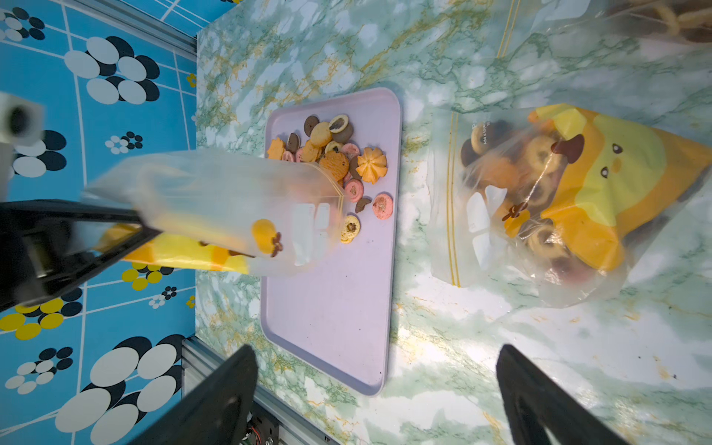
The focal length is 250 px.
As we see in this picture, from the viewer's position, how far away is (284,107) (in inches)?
16.81

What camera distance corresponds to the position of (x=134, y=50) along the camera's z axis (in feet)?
1.842

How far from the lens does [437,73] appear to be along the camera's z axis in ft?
0.940

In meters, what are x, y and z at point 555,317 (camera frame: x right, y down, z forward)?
(0.172, 0.086, 0.230)

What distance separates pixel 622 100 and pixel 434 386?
31.7 centimetres

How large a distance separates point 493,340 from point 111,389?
0.813 metres

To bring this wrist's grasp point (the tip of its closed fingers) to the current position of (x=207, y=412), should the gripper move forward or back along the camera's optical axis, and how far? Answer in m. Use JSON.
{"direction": "back", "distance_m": 0.026}

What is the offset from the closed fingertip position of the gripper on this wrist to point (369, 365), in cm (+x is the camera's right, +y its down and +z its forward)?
(-0.2, 13.4, 23.9)

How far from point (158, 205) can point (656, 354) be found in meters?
0.409

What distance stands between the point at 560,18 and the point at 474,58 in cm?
8.1

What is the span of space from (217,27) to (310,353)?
0.661 metres

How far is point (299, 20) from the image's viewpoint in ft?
1.333

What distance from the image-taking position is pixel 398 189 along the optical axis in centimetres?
31.3

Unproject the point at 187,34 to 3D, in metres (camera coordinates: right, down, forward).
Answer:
(-0.452, -0.421, 0.610)

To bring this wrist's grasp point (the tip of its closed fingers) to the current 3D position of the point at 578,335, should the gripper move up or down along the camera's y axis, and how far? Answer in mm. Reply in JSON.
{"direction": "down", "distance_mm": 47}

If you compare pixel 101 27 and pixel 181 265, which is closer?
pixel 181 265

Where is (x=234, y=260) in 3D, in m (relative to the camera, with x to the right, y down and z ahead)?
(-0.119, 0.035, 0.218)

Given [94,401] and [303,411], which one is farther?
[94,401]

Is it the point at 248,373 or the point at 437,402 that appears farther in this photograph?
the point at 437,402

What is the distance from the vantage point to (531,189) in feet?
0.687

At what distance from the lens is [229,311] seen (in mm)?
536

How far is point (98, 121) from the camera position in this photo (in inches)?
20.76

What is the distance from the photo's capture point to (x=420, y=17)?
0.972 feet

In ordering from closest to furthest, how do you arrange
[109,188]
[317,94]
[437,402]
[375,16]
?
1. [109,188]
2. [437,402]
3. [375,16]
4. [317,94]

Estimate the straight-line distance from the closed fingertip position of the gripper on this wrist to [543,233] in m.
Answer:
0.179

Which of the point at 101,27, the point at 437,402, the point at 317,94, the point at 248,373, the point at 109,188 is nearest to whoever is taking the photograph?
the point at 248,373

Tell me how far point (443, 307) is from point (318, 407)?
0.271 meters
